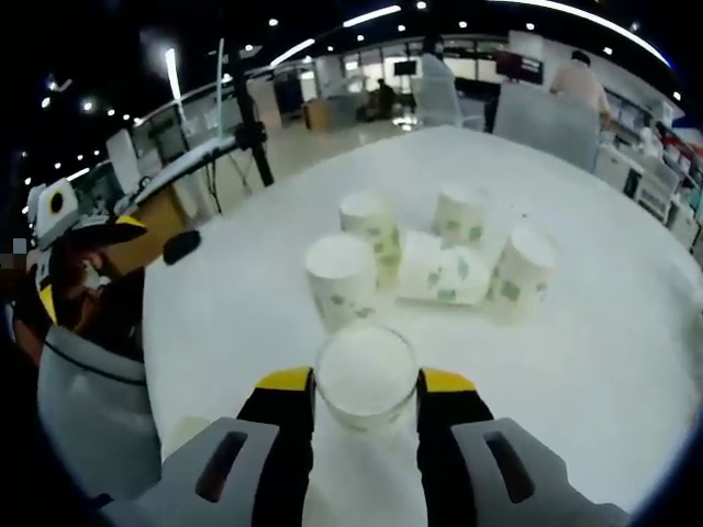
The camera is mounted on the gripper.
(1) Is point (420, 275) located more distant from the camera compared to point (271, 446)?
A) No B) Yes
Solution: B
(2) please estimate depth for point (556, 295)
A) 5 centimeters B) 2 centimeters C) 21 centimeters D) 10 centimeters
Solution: C
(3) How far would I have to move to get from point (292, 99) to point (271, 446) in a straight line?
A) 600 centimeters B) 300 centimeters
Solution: A
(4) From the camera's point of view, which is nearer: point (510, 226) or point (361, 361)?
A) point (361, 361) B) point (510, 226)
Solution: A
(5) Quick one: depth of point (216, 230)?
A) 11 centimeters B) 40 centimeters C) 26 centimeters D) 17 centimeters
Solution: B
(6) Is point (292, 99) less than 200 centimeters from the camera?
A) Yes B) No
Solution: B
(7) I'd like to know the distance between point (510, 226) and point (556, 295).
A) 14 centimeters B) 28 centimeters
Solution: A
